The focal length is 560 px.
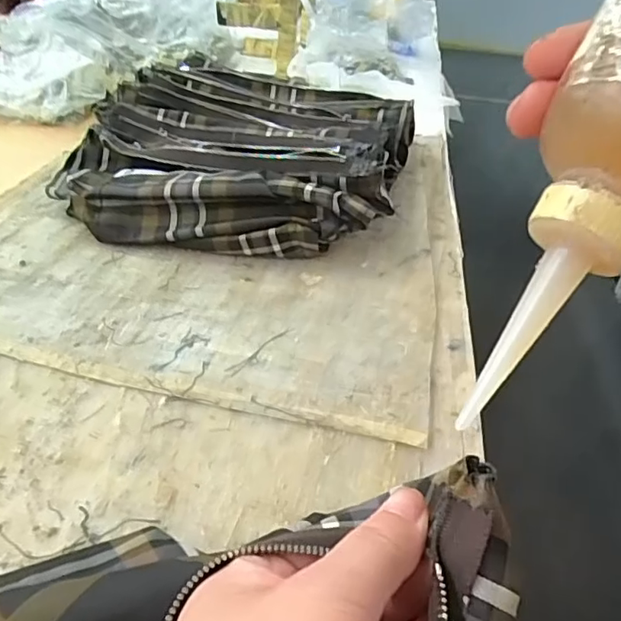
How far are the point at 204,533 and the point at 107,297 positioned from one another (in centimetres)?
23.3

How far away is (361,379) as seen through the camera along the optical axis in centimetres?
38.6

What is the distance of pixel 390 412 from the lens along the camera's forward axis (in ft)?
1.185

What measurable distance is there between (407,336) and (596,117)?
0.943 feet

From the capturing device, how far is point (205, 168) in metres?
0.558

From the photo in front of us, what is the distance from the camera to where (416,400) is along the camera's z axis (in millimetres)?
371

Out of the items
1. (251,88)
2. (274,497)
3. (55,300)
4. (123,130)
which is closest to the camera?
(274,497)

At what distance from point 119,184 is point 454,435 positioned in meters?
0.394

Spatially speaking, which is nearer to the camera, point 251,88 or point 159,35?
point 251,88

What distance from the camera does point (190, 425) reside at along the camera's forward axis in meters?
0.353

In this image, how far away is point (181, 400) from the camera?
36.7 cm

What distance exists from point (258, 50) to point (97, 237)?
2.663 feet

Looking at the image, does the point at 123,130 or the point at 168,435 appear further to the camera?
the point at 123,130

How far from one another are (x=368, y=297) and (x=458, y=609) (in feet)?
1.071

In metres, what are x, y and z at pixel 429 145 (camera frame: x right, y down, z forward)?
(0.167, -0.232, 0.790)

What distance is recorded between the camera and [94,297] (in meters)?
0.451

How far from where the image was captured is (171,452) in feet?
1.095

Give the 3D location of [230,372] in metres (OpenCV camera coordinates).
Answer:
(-0.055, 0.043, 0.390)

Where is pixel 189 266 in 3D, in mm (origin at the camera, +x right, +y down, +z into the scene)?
(-108, -39, 499)

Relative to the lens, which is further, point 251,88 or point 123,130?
point 251,88

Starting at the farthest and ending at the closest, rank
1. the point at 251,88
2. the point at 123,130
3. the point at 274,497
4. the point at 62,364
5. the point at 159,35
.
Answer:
the point at 159,35
the point at 251,88
the point at 123,130
the point at 62,364
the point at 274,497

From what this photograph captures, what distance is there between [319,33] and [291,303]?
74.9cm

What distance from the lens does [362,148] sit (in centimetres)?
55.0
